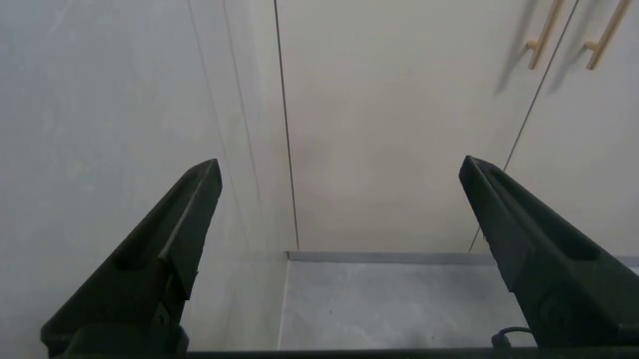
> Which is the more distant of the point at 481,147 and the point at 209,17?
point at 481,147
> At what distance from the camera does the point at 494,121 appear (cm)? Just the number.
52.8
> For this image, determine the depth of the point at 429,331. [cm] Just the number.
70.3
